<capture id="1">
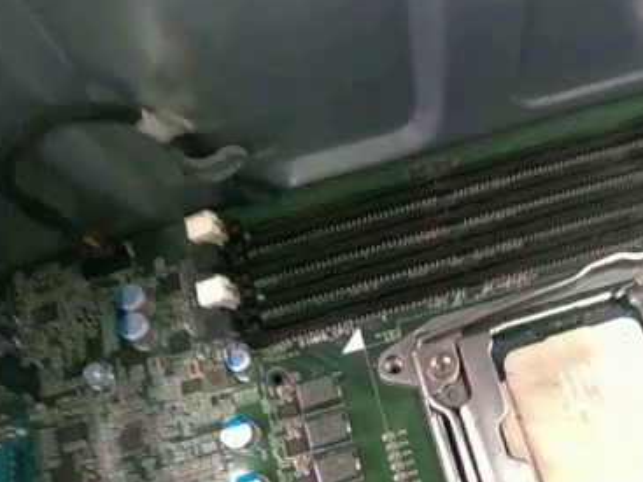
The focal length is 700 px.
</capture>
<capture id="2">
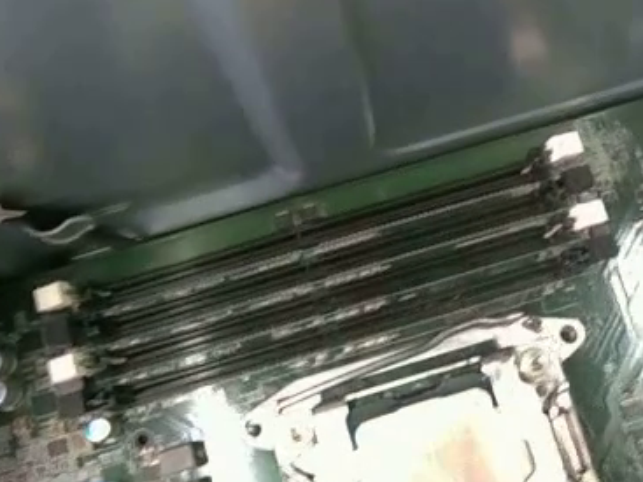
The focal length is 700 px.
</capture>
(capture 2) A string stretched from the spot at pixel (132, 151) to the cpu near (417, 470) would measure 11.0 centimetres.
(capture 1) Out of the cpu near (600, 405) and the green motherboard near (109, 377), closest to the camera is the cpu.
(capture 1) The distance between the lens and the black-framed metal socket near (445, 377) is 18.5 centimetres.
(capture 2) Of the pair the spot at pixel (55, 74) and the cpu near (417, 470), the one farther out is the cpu near (417, 470).
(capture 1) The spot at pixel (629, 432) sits 16.7 centimetres from the camera.
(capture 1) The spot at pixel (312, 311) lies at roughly 20.2 centimetres from the camera.
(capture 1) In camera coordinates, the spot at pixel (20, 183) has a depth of 18.8 centimetres.
